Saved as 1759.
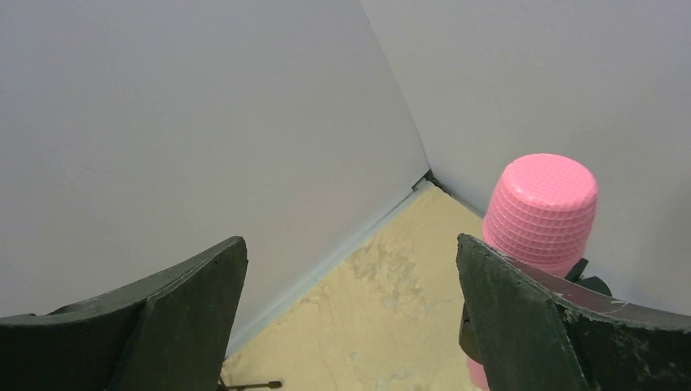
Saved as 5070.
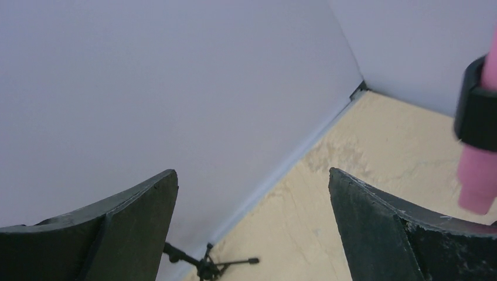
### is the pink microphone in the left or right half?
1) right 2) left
1)

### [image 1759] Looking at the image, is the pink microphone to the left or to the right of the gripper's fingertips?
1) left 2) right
2)

